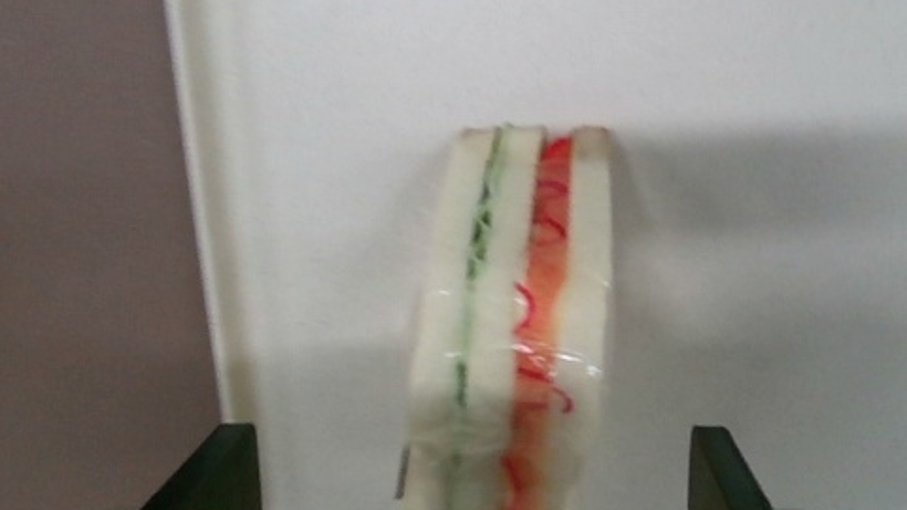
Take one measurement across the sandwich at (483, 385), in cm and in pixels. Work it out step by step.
Actual size ≈ 4.3 cm
Opposite edges: (410, 379), (599, 396)
Apparent size = √((599 - 410)² + (396 - 379)²) = 190 px
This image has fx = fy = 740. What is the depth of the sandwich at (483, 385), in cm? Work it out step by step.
Distance from the camera = focal length × actual size / apparent size = 740 × 4.3 / 190 = 16.7 cm
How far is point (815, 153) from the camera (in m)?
0.226
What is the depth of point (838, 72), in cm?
22.0
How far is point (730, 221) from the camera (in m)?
0.232
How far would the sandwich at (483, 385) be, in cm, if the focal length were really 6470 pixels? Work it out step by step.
Distance from the camera = focal length × actual size / apparent size = 6470 × 4.3 / 190 = 146.4 cm
